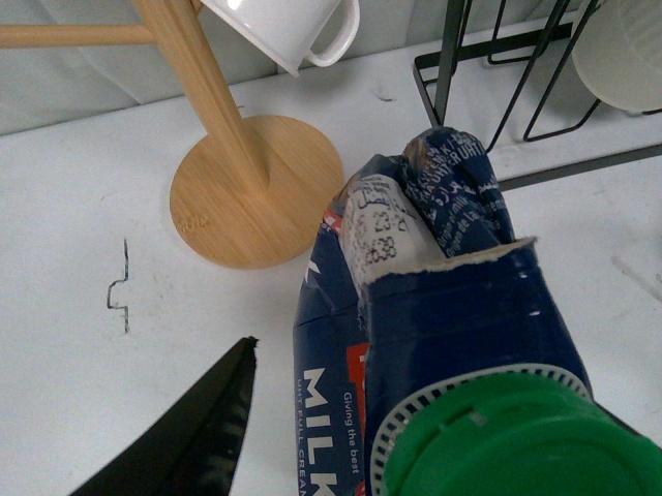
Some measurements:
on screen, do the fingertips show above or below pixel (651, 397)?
above
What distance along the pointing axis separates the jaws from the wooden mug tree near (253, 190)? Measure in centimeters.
19.0 centimeters
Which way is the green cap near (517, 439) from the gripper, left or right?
right
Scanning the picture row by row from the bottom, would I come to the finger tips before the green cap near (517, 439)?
no
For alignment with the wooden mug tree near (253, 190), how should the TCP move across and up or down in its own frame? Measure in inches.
2.4 inches to the left; 1.4 inches down
